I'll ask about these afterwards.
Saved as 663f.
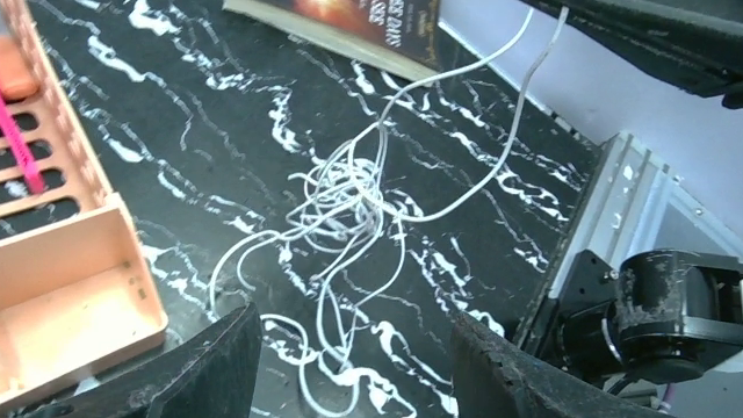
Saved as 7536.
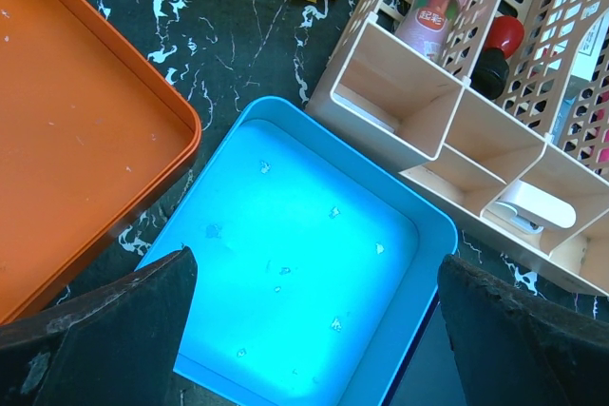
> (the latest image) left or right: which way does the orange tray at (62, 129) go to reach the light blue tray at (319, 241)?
right
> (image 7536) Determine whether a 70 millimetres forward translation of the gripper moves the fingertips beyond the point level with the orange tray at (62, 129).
no
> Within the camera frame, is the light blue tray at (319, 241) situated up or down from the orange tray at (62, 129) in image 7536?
down
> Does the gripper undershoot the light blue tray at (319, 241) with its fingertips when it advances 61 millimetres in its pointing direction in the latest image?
yes
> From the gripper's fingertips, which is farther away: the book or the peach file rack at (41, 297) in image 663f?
the book
